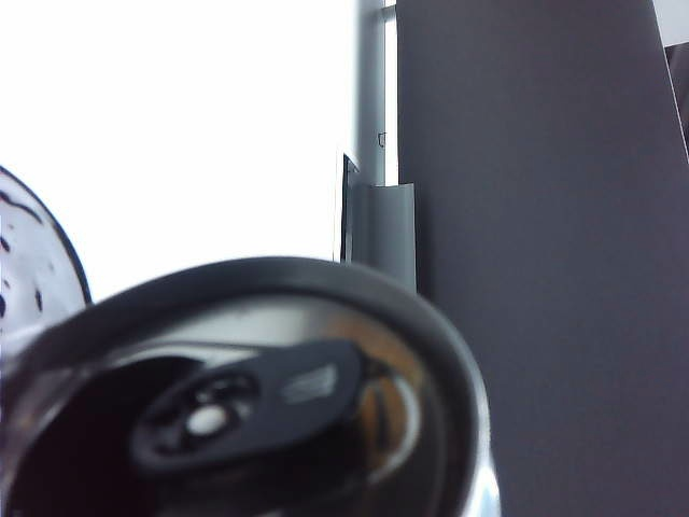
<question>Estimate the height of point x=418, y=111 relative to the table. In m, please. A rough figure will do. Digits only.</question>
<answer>0.06</answer>
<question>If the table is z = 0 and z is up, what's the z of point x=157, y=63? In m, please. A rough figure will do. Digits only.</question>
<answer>0.00</answer>
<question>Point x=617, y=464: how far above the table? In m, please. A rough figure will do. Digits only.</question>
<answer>0.23</answer>
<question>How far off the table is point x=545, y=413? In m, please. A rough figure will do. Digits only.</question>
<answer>0.17</answer>
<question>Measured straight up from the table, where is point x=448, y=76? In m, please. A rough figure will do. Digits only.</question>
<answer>0.10</answer>
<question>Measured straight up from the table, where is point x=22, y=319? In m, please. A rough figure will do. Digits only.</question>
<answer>0.08</answer>
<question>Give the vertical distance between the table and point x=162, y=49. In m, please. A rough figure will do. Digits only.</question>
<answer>0.00</answer>
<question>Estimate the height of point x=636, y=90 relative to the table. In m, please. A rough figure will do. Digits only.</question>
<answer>0.30</answer>
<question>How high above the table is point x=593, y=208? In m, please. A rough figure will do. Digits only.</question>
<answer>0.24</answer>
